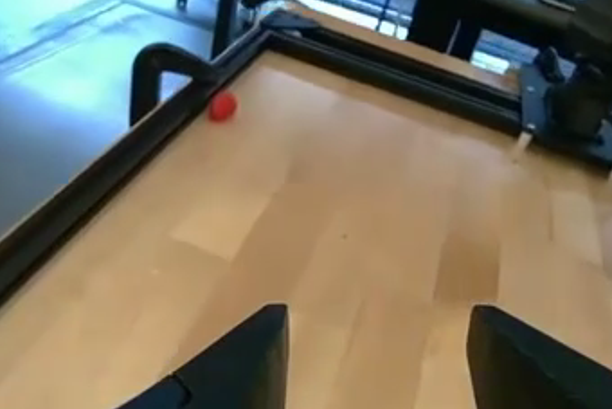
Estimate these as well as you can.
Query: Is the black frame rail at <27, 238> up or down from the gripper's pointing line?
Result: down
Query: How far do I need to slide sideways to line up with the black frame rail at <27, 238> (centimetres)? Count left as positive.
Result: +19.0
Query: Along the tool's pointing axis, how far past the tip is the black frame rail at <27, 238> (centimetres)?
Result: 23.5
